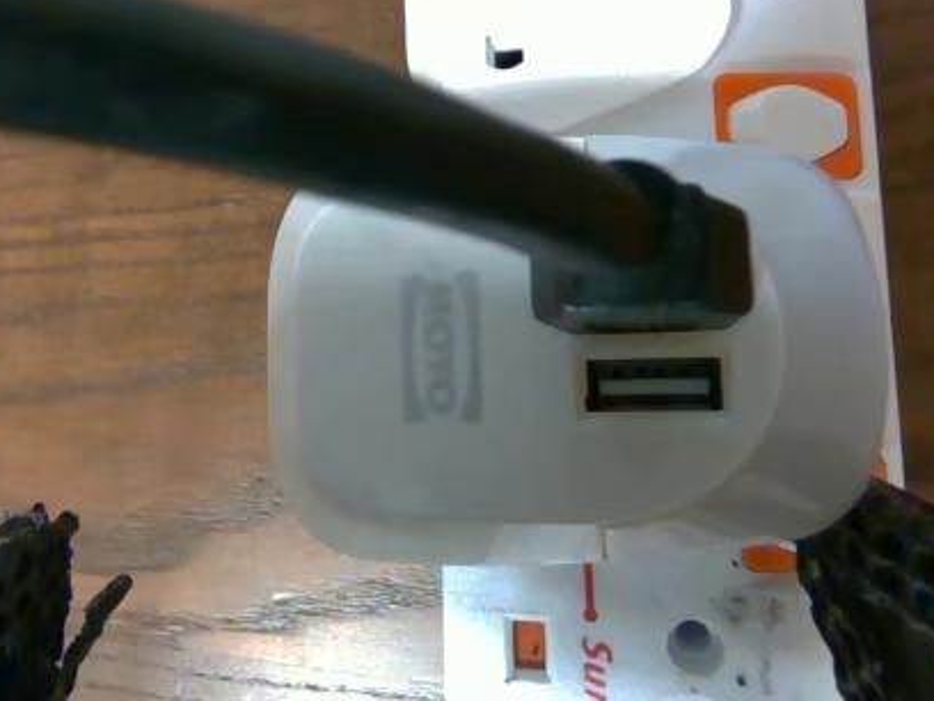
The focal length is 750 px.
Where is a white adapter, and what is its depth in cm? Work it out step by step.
Pixel: (495, 438)
Edge pixels: (271, 371), (883, 328)
Apparent size = √((883 − 271)² + (371 − 328)²) = 614 px
Real size ≈ 6.4 cm
Distance from the camera = focal length × real size ÷ apparent size = 750 × 6.4 ÷ 614 = 7.8 cm
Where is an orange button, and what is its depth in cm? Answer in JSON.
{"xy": [735, 85], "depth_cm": 10.6}
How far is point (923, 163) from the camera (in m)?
0.12
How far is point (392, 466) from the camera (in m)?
0.08
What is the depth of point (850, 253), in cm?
7.4
